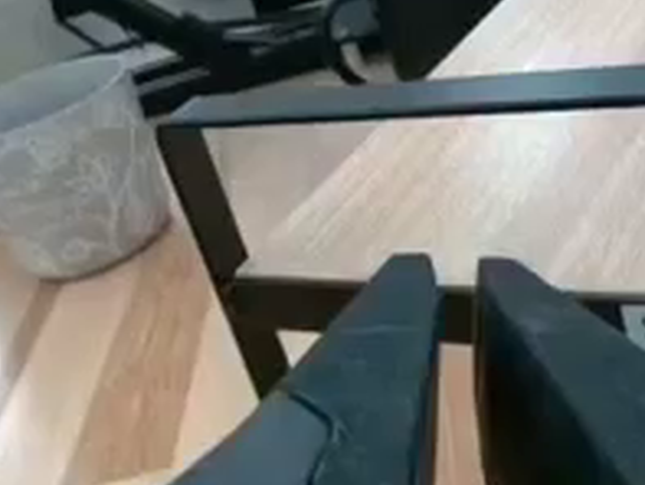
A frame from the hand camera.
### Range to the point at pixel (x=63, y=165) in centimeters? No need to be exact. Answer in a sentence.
Looking through the camera, the point at pixel (x=63, y=165) is about 58cm away.

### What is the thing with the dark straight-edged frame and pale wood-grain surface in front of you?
A shelf or low table

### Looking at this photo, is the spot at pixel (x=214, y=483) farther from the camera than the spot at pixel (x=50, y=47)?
no

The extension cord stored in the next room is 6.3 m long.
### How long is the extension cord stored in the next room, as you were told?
6.3 m

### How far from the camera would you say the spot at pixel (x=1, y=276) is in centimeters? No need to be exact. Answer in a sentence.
The spot at pixel (x=1, y=276) lies at roughly 66cm from the camera.

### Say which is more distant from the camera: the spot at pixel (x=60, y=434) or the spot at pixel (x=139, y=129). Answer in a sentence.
When the spot at pixel (x=60, y=434) and the spot at pixel (x=139, y=129) are compared by camera distance, the farther is the spot at pixel (x=139, y=129).

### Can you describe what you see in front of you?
My two dark gripper fingers point towards a dark-framed piece of furniture with a pale wood surface, with a grey patterned container on the striped wood floor to the left and black equipment behind.

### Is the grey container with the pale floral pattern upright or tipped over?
Upright

